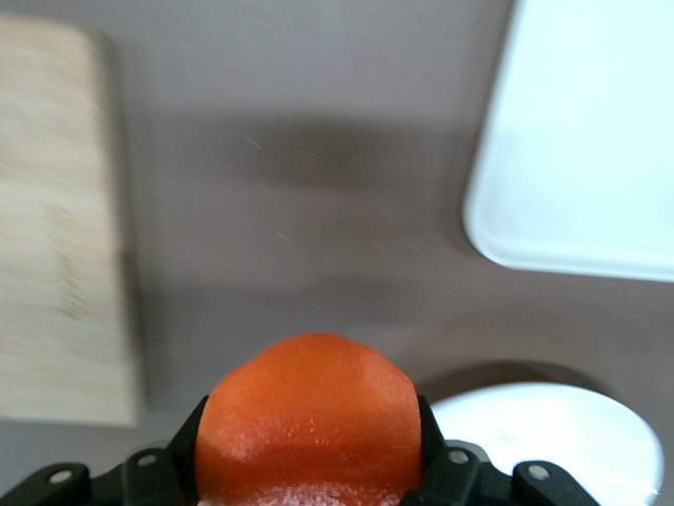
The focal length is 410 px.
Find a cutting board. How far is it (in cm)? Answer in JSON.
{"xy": [68, 347], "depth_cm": 24.5}
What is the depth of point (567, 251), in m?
0.244
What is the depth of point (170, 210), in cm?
22.5
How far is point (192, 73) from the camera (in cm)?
19.6
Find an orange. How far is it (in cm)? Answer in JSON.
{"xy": [312, 424], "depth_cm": 11.4}
